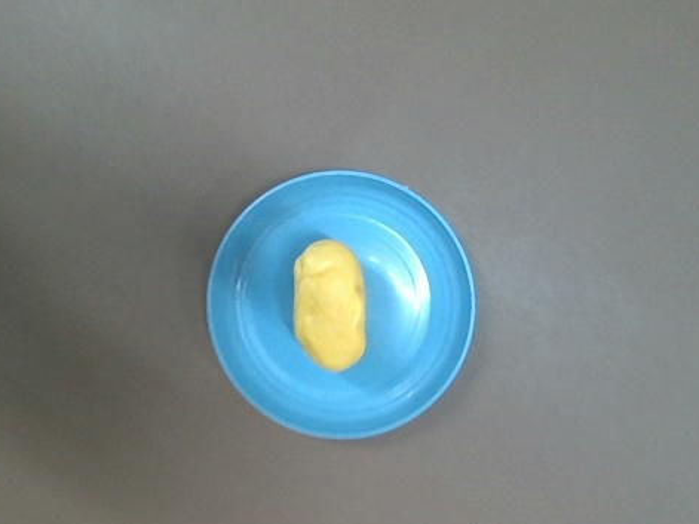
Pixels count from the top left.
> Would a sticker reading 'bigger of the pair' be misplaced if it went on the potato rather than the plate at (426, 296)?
Yes.
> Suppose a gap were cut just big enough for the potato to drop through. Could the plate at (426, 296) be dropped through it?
No.
